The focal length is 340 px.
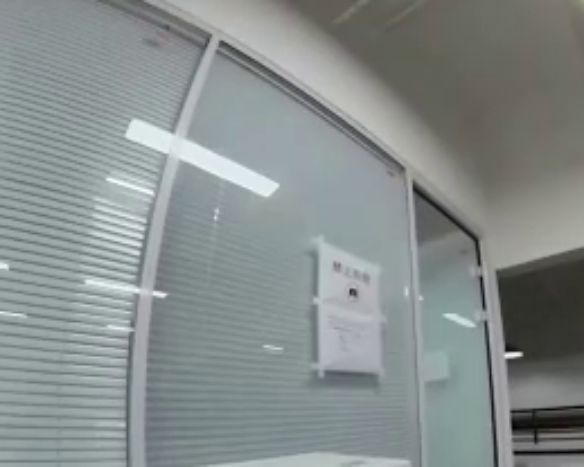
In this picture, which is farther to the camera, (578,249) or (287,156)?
(578,249)

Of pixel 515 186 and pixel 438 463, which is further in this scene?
pixel 515 186

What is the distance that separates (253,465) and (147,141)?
2.915 ft

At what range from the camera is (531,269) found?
2.16m

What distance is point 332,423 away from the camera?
3.163 feet

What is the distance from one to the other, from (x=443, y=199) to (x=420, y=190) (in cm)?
21.8

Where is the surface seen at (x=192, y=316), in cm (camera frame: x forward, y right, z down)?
(88.4, -26.0, 20.0)

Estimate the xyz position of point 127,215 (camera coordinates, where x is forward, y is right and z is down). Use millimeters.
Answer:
(901, -411, -61)

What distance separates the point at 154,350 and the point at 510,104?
334.6 centimetres

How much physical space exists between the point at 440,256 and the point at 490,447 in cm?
128.0

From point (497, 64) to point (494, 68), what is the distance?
4.4 cm

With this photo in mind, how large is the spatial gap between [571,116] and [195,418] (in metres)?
3.24

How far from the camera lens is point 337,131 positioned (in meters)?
1.58

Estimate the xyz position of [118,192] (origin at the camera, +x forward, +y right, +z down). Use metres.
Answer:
(0.909, -0.437, -0.119)

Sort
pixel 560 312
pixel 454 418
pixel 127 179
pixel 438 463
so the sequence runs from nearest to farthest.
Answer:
pixel 127 179 < pixel 438 463 < pixel 454 418 < pixel 560 312

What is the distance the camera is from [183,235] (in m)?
0.97

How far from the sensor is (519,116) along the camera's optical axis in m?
2.68

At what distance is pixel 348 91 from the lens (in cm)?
174.9

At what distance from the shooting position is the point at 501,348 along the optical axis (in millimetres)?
1905

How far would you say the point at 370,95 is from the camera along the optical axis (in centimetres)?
188.0

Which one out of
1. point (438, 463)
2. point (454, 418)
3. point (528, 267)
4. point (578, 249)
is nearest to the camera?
point (438, 463)

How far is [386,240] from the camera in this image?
150.1 centimetres

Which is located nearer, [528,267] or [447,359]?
[447,359]
